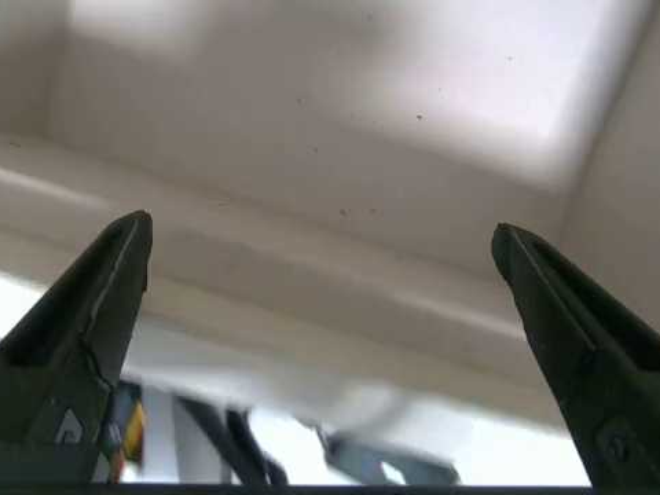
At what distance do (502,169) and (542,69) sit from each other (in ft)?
0.205

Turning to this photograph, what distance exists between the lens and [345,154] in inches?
10.92

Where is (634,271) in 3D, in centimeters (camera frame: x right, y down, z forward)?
(14.9, 1.2, 23.2)

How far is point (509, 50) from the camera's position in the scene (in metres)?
0.275

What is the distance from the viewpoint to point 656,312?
0.686 ft

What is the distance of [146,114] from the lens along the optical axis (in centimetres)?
25.7

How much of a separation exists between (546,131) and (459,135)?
55mm

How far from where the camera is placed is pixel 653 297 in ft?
0.705

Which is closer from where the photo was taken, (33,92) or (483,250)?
(33,92)

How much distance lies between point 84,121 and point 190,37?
7.9cm

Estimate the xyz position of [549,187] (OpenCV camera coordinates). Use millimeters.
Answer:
(140, -38, 301)

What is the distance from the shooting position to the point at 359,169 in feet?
0.921

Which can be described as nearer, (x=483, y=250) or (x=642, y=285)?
(x=642, y=285)

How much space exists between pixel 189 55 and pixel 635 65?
258mm

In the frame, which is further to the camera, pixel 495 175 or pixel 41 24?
pixel 495 175

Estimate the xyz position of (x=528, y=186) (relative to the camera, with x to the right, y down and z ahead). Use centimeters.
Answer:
(12.6, -3.9, 29.9)

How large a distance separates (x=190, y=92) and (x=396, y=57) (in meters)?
0.123

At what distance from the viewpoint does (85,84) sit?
0.249 meters

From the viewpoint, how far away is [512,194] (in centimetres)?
29.8

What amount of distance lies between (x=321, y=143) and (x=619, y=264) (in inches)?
6.80

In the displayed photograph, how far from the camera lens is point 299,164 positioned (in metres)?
0.275
